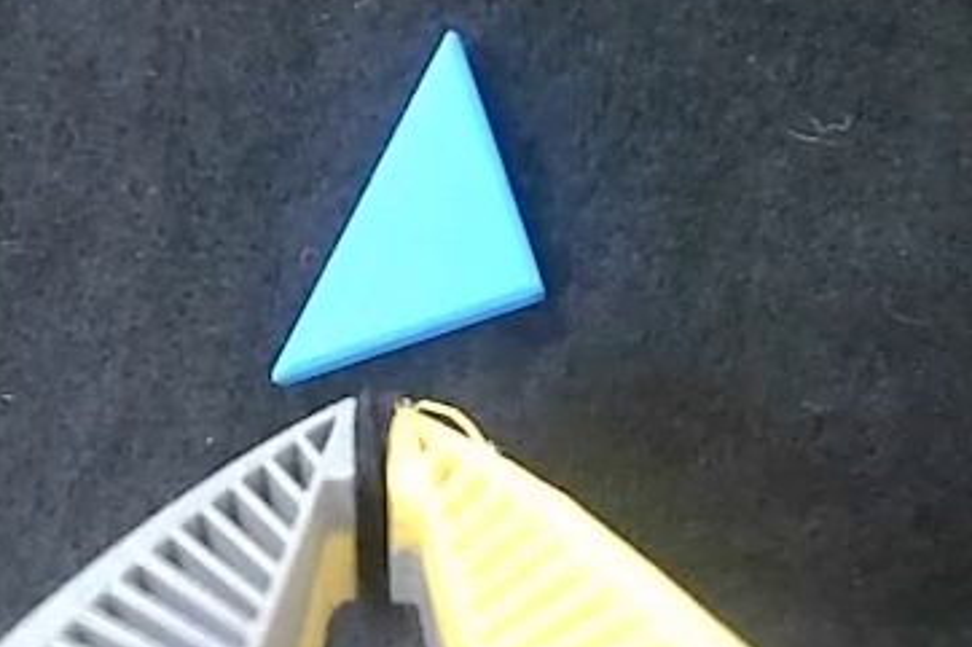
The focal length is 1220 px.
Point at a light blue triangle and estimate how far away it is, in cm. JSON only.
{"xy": [422, 229], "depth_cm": 14.0}
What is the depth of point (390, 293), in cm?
13.9
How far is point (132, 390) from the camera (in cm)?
15.3
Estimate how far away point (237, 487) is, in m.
0.115
